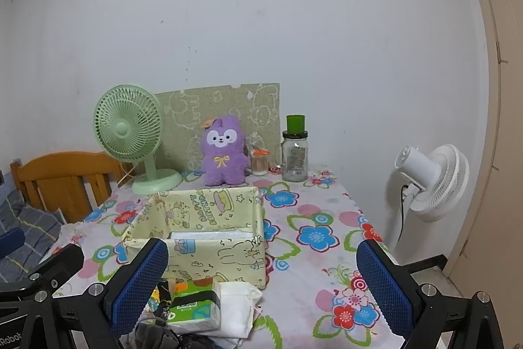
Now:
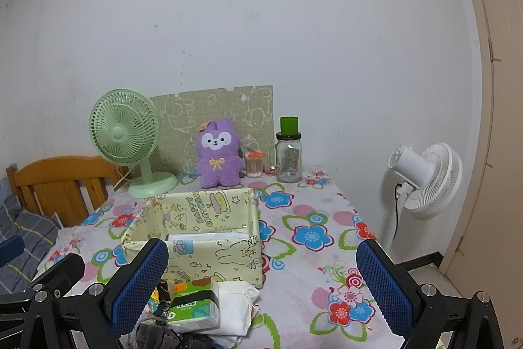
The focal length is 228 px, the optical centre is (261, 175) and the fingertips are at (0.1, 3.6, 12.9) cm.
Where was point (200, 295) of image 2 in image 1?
[201, 296]
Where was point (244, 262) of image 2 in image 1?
[247, 262]
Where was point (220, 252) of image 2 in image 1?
[223, 251]
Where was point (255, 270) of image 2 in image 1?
[259, 271]
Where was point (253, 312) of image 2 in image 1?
[255, 314]
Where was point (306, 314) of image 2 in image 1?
[310, 317]
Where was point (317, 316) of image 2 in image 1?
[321, 319]
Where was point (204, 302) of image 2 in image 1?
[205, 303]
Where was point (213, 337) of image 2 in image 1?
[213, 338]
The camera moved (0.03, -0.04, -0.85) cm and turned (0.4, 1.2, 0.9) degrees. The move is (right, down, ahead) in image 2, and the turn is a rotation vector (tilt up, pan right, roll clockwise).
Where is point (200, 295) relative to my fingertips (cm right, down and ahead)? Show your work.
In image 1: (201, 296)
Lens distortion: too large to triangulate
Estimated depth ≈ 22.8 cm
Right of the camera ≈ -7.0 cm
Down from the camera ≈ 13.7 cm
Offset = (right, down, depth) - fingertips = (-7.0, 13.7, 22.8) - (0.1, 3.6, 12.9) = (-7.1, 10.1, 9.9) cm
Is that point where the fingertips would close? no
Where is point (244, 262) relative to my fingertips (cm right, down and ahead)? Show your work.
In image 1: (247, 262)
Lens distortion: small
With the camera's turn undone = (247, 262) rotated by (-0.4, -1.2, -0.9) degrees = (244, 264)
Shift in y = 264 - 262 = 2 px, too small to triangulate
Estimated depth ≈ 28.1 cm
Right of the camera ≈ -2.2 cm
Down from the camera ≈ 11.2 cm
Offset = (right, down, depth) - fingertips = (-2.2, 11.2, 28.1) - (0.1, 3.6, 12.9) = (-2.3, 7.6, 15.2) cm
Is that point where the fingertips would close? no
